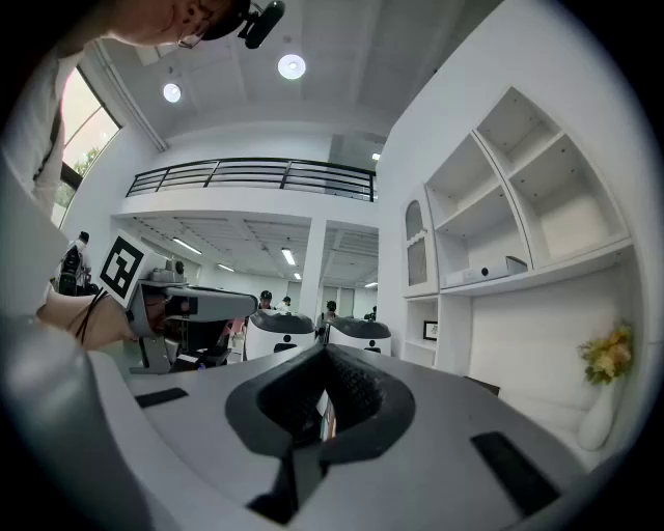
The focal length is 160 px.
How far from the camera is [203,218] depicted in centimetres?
263.8

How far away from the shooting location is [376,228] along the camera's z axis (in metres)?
2.227

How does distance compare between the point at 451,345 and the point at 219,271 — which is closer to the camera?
the point at 451,345

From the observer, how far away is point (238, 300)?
0.158 metres

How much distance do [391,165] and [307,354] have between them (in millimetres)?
2450

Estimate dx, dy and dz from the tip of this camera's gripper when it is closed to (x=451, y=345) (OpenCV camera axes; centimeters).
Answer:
(56.7, 31.6, 46.4)

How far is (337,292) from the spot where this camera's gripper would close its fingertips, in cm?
547.0

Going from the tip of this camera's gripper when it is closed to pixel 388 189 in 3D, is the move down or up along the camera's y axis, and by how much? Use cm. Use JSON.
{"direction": "up", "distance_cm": 110.3}

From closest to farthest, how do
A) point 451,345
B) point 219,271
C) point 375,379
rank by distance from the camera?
point 375,379, point 451,345, point 219,271

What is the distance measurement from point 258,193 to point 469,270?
261.9 cm

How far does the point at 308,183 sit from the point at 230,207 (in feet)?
4.509

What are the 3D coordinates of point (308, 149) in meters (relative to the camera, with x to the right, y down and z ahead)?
(-0.490, -2.629, 3.055)

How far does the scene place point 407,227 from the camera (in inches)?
37.70

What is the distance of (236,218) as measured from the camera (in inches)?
92.40

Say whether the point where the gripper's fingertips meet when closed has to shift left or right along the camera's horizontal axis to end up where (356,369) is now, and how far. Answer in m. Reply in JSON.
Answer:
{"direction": "right", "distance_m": 0.021}

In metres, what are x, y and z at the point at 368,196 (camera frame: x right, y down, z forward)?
(0.684, -1.238, 2.613)

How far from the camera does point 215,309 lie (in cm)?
14.0

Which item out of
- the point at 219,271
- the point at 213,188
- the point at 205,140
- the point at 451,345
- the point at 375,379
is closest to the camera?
the point at 375,379

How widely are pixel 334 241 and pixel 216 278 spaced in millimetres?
4997

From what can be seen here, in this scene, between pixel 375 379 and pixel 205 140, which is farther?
pixel 205 140

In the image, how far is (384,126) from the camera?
283.7 cm

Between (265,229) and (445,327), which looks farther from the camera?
(265,229)

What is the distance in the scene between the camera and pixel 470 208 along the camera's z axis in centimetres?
49.6

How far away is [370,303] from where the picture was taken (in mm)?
5321

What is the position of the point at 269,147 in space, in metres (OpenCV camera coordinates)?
(-1.393, -2.701, 2.947)

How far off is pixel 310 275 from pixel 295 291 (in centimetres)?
364.5

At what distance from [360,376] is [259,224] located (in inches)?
129.52
